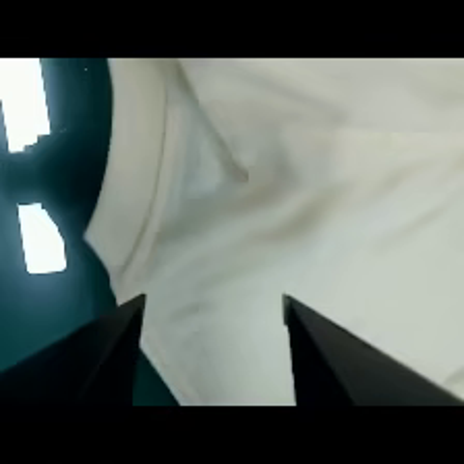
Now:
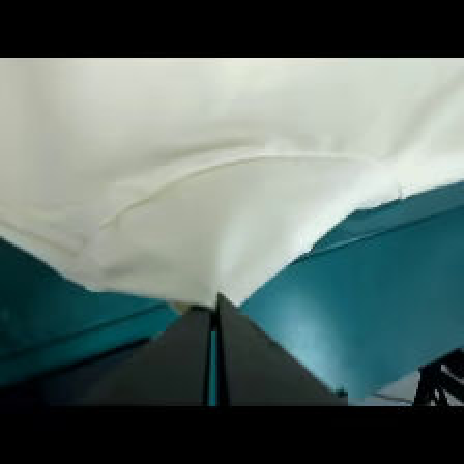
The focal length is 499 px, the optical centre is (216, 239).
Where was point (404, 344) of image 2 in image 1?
out of view
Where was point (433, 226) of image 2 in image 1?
out of view
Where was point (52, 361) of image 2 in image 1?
out of view
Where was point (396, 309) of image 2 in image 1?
out of view
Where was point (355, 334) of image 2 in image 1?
out of view
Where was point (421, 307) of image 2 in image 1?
out of view
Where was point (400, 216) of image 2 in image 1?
out of view
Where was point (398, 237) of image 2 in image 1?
out of view
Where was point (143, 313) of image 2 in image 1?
out of view
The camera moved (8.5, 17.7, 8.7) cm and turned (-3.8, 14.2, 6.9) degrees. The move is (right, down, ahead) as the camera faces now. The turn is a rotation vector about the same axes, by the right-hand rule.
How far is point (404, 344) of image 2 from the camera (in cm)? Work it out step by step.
Match in image 1: out of view, so can't triangulate
Depth ≈ 48.9 cm
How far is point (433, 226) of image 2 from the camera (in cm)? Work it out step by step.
Match in image 1: out of view, so can't triangulate
Depth ≈ 46.4 cm
